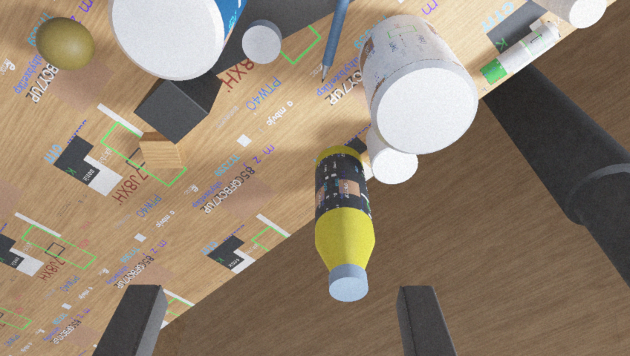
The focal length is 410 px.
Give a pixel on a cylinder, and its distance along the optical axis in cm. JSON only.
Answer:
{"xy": [388, 161], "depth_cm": 37.6}

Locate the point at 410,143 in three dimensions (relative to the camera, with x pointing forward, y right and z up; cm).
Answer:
(29.6, 6.9, 2.5)

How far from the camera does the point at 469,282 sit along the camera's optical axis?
0.698m

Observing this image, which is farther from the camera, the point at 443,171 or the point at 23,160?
the point at 443,171

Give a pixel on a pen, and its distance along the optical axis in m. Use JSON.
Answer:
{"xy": [333, 36], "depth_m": 0.348}

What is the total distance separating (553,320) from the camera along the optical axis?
0.566 meters

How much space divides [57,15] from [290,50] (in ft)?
0.658

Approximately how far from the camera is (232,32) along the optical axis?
13.99 inches

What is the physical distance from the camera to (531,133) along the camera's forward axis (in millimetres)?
524

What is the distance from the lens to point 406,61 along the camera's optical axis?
26.9 cm

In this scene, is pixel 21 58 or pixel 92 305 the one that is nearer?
pixel 21 58

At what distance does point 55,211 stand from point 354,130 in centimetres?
36.8

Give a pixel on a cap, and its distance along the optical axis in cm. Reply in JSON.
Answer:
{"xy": [262, 41], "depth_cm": 34.3}

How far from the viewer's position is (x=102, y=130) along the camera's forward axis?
41.8cm

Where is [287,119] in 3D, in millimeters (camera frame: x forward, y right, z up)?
(409, -27, 59)

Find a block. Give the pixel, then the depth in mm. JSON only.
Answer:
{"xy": [179, 104], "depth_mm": 327}

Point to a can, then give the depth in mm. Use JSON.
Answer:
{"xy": [173, 33], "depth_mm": 235}

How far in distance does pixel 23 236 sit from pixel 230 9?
442 mm

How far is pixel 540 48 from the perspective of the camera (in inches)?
13.65

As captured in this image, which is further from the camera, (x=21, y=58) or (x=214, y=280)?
(x=214, y=280)

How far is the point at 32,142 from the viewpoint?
1.399 ft

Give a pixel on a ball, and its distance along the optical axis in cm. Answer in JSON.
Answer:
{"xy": [65, 44], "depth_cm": 32.4}

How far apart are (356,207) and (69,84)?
0.295m
